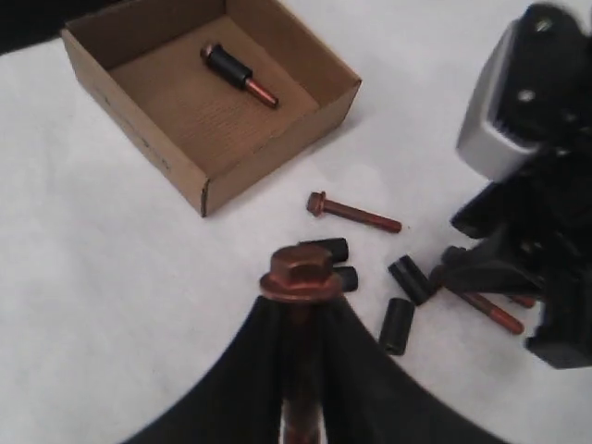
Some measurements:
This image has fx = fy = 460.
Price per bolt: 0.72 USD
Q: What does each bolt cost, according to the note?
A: Each bolt costs 0.72 USD.
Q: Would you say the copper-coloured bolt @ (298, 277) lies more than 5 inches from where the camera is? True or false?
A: false
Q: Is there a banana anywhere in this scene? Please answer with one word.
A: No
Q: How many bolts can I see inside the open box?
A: There is one bolt inside the open box.
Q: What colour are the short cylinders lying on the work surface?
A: The short cylinders are black.
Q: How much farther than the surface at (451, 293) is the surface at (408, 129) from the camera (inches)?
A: 2.1
